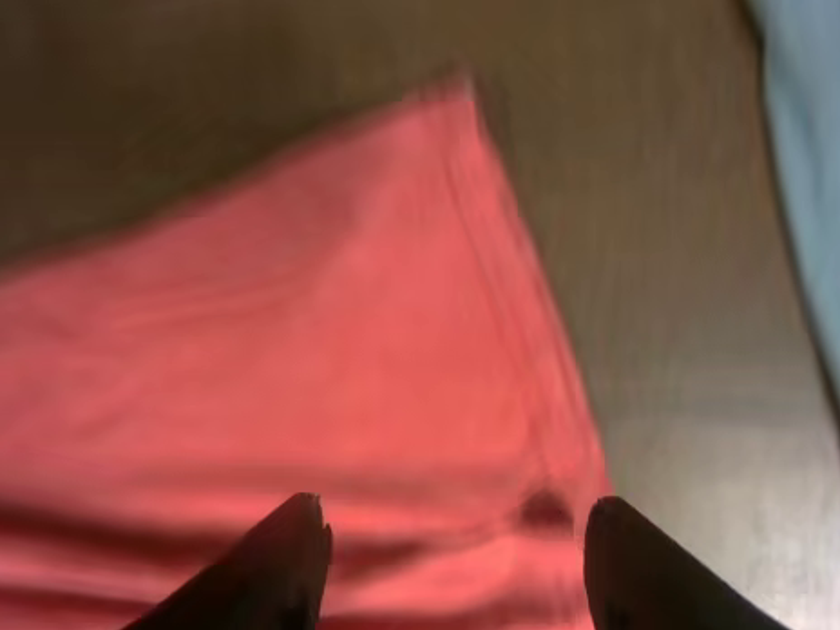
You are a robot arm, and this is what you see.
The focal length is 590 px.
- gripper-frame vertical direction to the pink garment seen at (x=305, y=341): Down
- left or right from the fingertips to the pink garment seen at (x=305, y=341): Left
